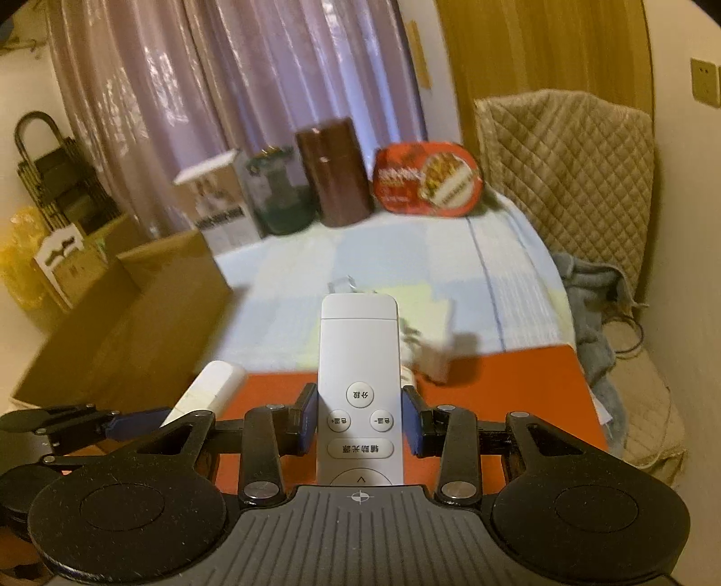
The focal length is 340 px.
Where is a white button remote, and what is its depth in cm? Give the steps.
Location: (359, 360)
Endpoints: (317, 390), (401, 388)
Apparent span = sqrt((401 - 317)^2 + (390 - 388)^2) = 84 px
Physical span: about 3.4 cm
Distance = focal length * physical span / apparent span = 340 * 3.4 / 84 = 13.8 cm
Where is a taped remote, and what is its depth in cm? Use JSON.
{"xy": [207, 390], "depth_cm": 21.8}
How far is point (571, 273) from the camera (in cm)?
61.0
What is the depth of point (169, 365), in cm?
37.3
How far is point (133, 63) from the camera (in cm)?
105.9
